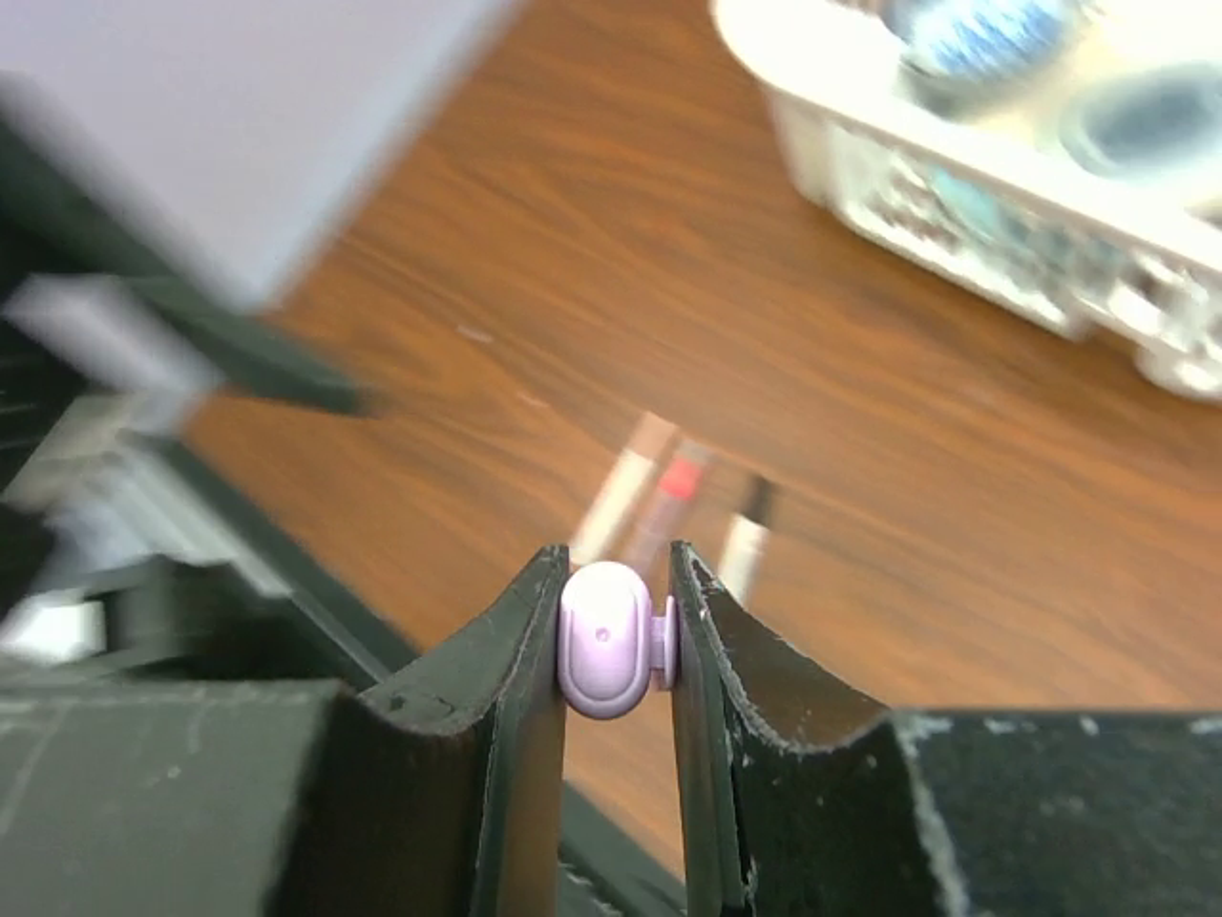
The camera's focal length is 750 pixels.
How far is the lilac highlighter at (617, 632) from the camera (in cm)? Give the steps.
True size ≈ 2.2 cm
Opposite edges: (617, 564), (617, 715)
Size in the image = 715 - 564 = 151 px
Depth = focal length · true size / size in the image = 750 · 2.2 / 151 = 10.9 cm
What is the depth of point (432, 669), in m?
0.086
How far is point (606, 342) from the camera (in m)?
0.549
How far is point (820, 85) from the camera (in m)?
0.374
